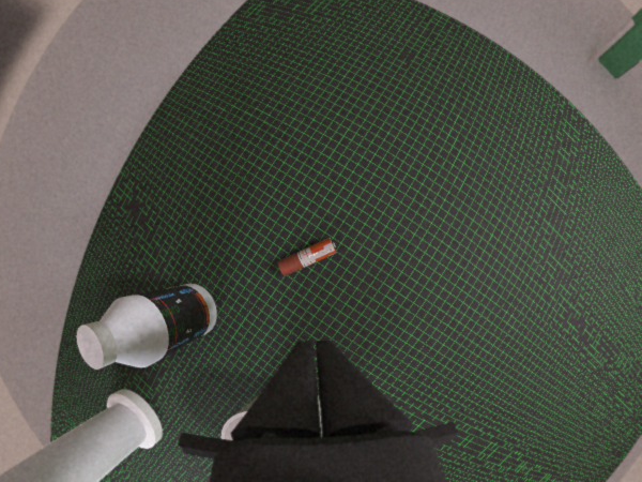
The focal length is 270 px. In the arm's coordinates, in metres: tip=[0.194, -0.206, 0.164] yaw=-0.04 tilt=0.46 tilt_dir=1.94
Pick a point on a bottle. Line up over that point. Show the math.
Bottle: pixel (148, 327)
Going straight down, the gripper lands at: (329, 300)
Gap right in the picture ≈ -0.116 m
Gap up in the picture ≈ -0.010 m
Picture right, in the arm's axes = (cos(yaw), sin(yaw)) = (cos(-0.04), sin(-0.04)) = (0.999, -0.040)
Picture up, in the arm's axes = (-sin(yaw), cos(yaw)) = (0.040, 0.999)
Move = gap right · picture right + gap up · picture up = -0.116 · (0.999, -0.040) + (-0.010) · (0.040, 0.999) = (-0.116, -0.005) m
New position = tip + move = (0.194, -0.206) + (-0.116, -0.005) = (0.078, -0.211) m
Length of the move = √((-0.116)² + (-0.005)²) = 0.116 m
Lined up before the move (within 0.02 m)? 0.116 ≥ 0.02, so no
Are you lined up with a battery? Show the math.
Battery: pixel (307, 256)
Going straight down, the gripper lands at: (329, 300)
Gap right in the picture ≈ -0.018 m
Gap up in the picture ≈ 0.039 m
Picture right, in the arm's axes = (cos(yaw), sin(yaw)) = (cos(-0.04), sin(-0.04)) = (0.999, -0.040)
Picture up, in the arm's axes = (-sin(yaw), cos(yaw)) = (0.040, 0.999)
Move = gap right · picture right + gap up · picture up = -0.018 · (0.999, -0.040) + 0.039 · (0.040, 0.999) = (-0.016, 0.040) m
New position = tip + move = (0.194, -0.206) + (-0.016, 0.040) = (0.178, -0.166) m
Length of the move = √((-0.016)² + 0.040²) = 0.043 m
Lined up (within 0.02 m)? 0.043 ≥ 0.02, so no
